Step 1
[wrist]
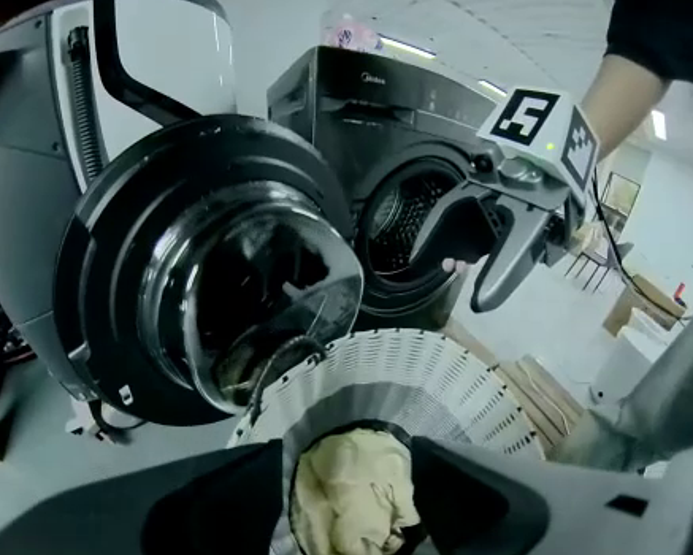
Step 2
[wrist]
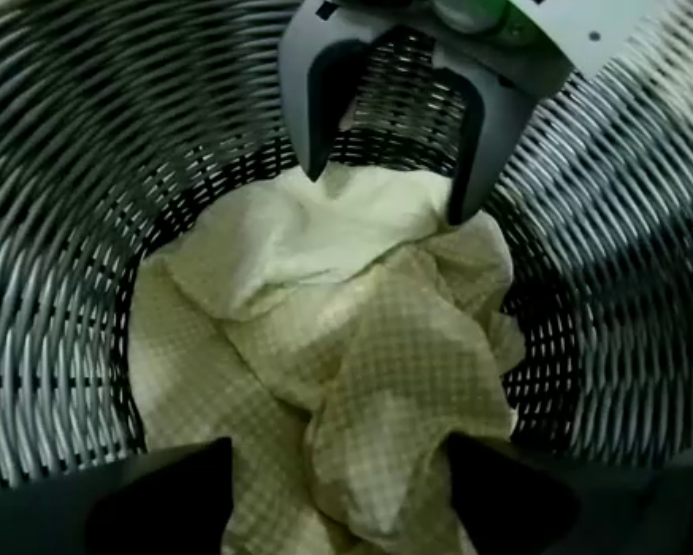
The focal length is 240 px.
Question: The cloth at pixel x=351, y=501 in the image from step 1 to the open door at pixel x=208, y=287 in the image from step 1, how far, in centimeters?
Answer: 45.6 cm

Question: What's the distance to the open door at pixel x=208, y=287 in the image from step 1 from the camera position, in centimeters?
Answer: 20.8 cm

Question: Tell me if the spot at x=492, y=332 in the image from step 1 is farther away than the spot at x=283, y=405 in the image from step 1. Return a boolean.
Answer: true

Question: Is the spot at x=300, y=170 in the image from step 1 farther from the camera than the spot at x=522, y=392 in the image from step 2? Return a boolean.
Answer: true

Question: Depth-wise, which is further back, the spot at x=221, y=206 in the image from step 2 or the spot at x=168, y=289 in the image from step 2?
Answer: the spot at x=221, y=206 in the image from step 2

